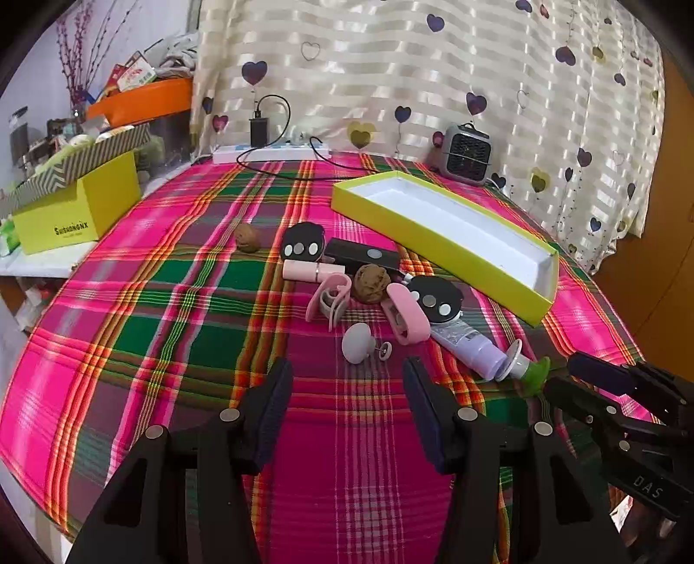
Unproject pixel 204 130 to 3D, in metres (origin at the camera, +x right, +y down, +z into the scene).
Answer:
(-0.337, -0.388, 0.476)

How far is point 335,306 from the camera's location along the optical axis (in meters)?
0.19

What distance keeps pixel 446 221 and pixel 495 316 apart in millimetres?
179

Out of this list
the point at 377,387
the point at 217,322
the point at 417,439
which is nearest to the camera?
the point at 417,439

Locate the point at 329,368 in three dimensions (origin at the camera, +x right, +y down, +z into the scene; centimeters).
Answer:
(-1.1, 4.7, 16.6)

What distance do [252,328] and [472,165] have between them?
57.3 centimetres

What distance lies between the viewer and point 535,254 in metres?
0.30

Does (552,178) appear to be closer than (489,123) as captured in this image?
No

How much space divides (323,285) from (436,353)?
0.10 metres

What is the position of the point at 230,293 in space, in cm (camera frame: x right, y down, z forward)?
(-9.5, -0.1, 20.4)

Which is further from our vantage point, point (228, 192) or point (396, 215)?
point (228, 192)

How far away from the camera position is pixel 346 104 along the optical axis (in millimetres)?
510

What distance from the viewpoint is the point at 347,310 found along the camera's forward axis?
0.674 ft

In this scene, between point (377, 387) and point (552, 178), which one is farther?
point (552, 178)

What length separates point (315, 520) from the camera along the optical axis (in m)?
0.10

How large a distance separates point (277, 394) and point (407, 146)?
0.67 meters

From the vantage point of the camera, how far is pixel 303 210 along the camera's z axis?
324 millimetres

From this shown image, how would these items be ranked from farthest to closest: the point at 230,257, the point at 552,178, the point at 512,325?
the point at 552,178
the point at 230,257
the point at 512,325

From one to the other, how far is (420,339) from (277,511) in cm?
13.8

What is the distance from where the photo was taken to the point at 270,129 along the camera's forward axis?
1.739 ft

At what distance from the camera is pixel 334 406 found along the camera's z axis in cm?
14.7

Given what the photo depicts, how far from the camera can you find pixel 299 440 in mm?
129

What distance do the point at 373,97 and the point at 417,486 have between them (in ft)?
2.24
